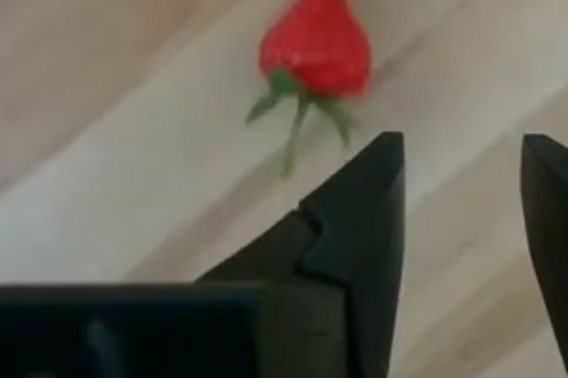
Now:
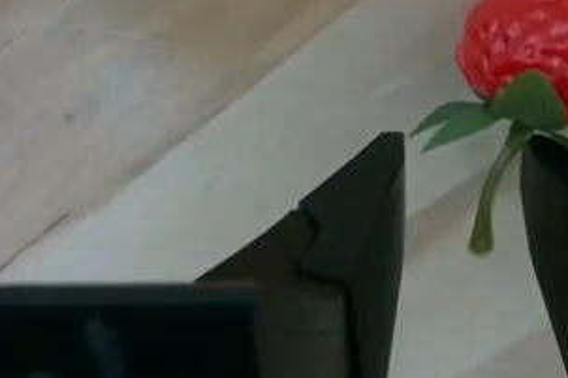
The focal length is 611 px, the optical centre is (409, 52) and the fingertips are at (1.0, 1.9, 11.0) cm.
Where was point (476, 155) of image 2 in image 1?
[281, 120]
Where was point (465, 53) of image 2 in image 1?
[264, 60]
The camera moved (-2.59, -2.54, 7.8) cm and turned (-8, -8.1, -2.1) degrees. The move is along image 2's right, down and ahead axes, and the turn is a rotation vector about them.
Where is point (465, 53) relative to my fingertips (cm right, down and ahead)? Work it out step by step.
In image 1: (264, 60)
Lens distortion: small
Without the rotation = (264, 60) rotated by (8, 8.1, 2.1) degrees = (354, -29)
Parallax in x = 354 - 465 = -111 px
Pixels from centre = 354 - 409 = -55 px
Depth = (focal length × move right - pixels from centre × move ahead) / parallax = (611 × (-2.59) - (-55) × 7.8) / (-111) = (-1582.49 - (-429)) / (-111) = -1153.49 / (-111) = 10.4 cm
Right of the camera = (x - centre x) × depth / focal length = (465 - 409) × 10.4 / 611 = 1.0 cm
Down from the camera = (y - centre y) × depth / focal length = (53 - 52) × 10.4 / 611 = 0.0 cm
From the fingertips = (right, down, depth) - fingertips = (1.0, 0.0, 10.4) - (1.0, 1.9, 11.0) = (0.0, -1.9, -0.6) cm
Between the fingers? no
